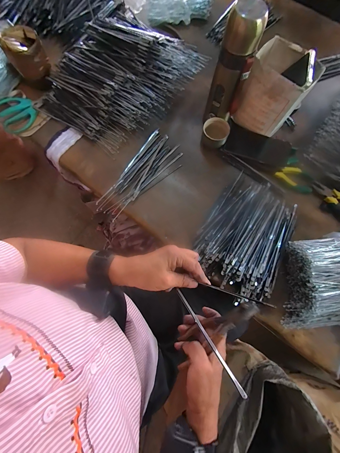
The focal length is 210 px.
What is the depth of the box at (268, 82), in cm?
47.2
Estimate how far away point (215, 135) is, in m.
0.49
